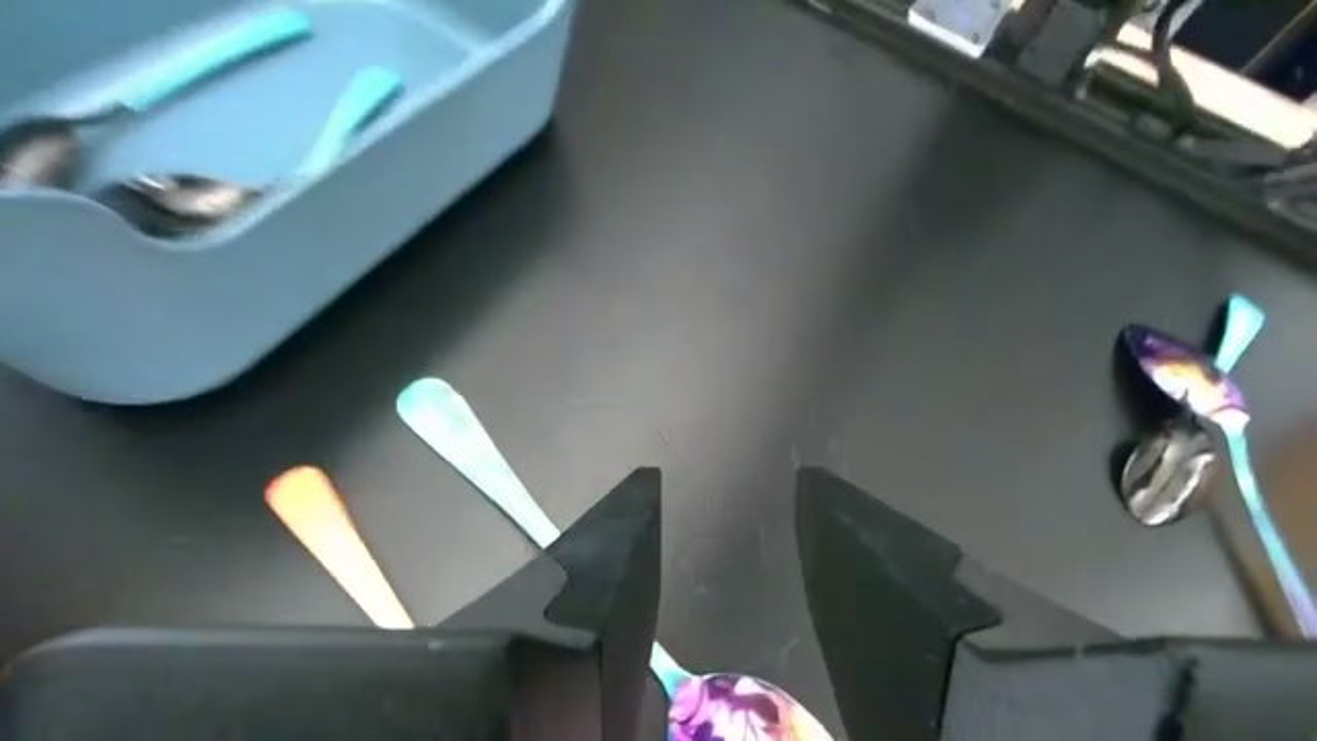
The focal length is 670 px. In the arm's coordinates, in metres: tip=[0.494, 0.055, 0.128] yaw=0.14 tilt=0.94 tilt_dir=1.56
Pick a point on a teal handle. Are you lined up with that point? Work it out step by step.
Teal handle: pixel (464, 437)
Where the gripper would land if it went straight down: (618, 648)
Error right in the image ≈ -0.059 m
Error up in the image ≈ 0.069 m
Image right, in the arm's axes = (cos(yaw), sin(yaw)) = (cos(0.14), sin(0.14)) = (0.990, 0.140)
Image up, in the arm's axes = (-sin(yaw), cos(yaw)) = (-0.140, 0.990)
Move = error right * image right + error up * image up = -0.059 * (0.990, 0.140) + 0.069 * (-0.140, 0.990) = (-0.068, 0.060) m
Target = tip + move = (0.494, 0.055) + (-0.068, 0.060) = (0.426, 0.115) m
Length of the move = sqrt((-0.068)^2 + 0.060^2) = 0.091 m
Lined up (within 0.02 m)? 0.091 >= 0.02, so no
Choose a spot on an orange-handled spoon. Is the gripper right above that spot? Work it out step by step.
Orange-handled spoon: pixel (326, 534)
Where the gripper would land if it went straight down: (618, 648)
Error right in the image ≈ -0.096 m
Error up in the image ≈ 0.030 m
Image right, in the arm's axes = (cos(yaw), sin(yaw)) = (cos(0.14), sin(0.14)) = (0.990, 0.140)
Image up, in the arm's axes = (-sin(yaw), cos(yaw)) = (-0.140, 0.990)
Move = error right * image right + error up * image up = -0.096 * (0.990, 0.140) + 0.030 * (-0.140, 0.990) = (-0.099, 0.016) m
Target = tip + move = (0.494, 0.055) + (-0.099, 0.016) = (0.395, 0.071) m
Length of the move = sqrt((-0.099)^2 + 0.016^2) = 0.100 m
Lined up (within 0.02 m)? 0.100 >= 0.02, so no
